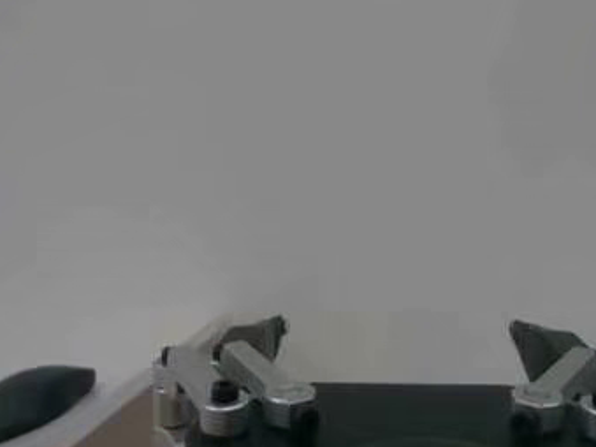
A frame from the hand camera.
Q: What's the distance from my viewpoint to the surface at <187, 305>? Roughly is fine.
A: Looks like 74cm.
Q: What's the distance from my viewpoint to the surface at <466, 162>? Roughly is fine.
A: Looks like 63cm.
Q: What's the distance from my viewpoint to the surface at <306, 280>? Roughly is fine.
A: Looks like 70cm.
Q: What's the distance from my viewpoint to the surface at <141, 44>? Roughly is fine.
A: Looks like 67cm.
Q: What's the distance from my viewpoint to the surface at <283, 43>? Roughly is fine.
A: Looks like 64cm.
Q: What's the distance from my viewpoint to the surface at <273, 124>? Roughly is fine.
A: Looks like 67cm.
